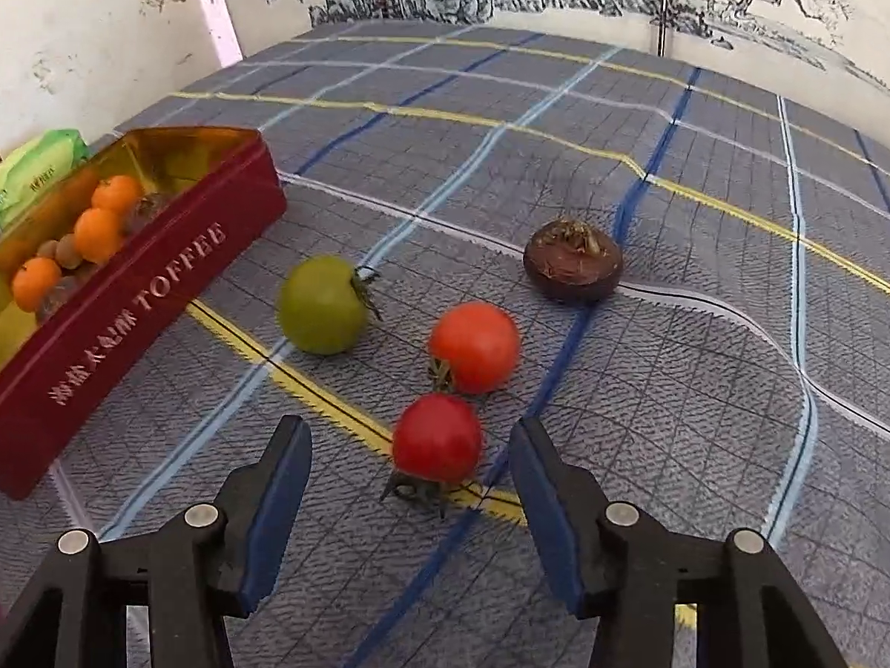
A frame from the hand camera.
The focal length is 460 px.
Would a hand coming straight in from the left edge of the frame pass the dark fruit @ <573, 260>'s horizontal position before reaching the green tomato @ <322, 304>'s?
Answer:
no
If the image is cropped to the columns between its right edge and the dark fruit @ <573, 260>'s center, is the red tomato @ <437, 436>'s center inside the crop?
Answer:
no
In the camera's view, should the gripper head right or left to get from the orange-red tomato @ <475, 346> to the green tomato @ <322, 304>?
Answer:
left
